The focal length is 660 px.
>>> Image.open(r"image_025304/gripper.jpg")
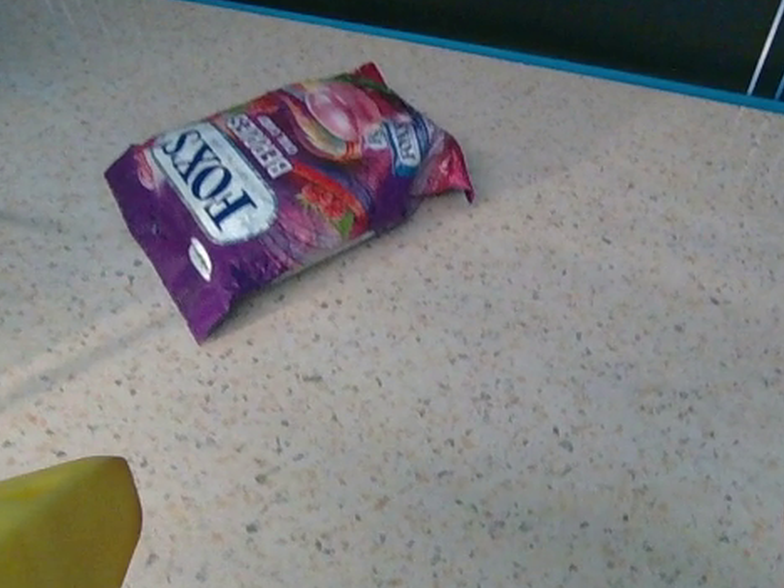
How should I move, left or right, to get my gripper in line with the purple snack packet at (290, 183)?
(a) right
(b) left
b
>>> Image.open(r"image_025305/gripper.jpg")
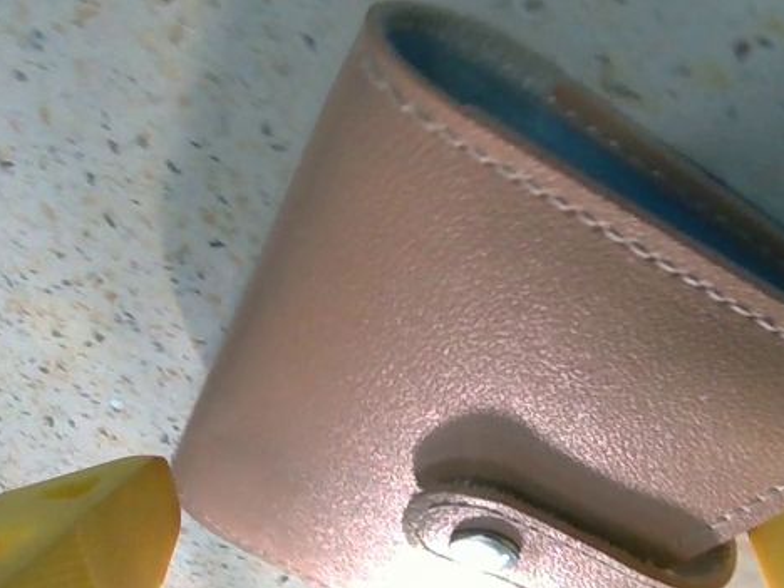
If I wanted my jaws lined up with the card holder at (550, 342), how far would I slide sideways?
right 0.9 centimeters
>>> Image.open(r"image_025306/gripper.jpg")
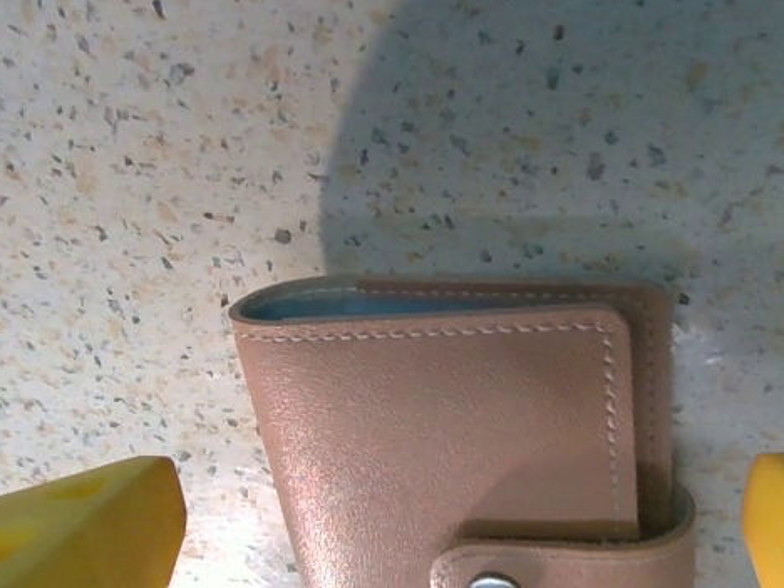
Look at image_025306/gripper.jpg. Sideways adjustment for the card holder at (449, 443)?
left 0.2 centimeters
